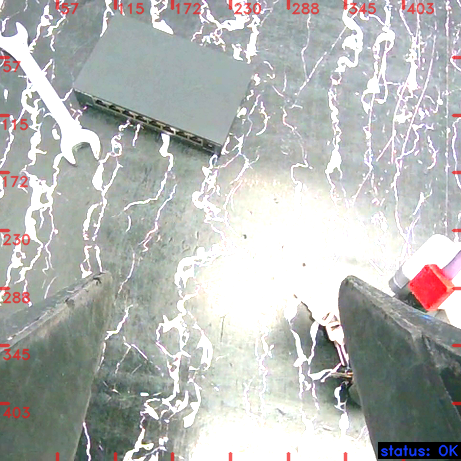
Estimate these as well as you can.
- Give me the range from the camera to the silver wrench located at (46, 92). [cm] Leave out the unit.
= 42.2
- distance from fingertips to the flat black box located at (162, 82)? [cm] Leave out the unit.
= 32.1
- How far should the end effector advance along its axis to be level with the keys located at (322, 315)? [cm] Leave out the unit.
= 11.0
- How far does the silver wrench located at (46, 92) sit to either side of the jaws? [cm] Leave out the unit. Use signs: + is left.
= 18.5
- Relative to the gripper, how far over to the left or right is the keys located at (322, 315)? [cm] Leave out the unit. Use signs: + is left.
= -9.0
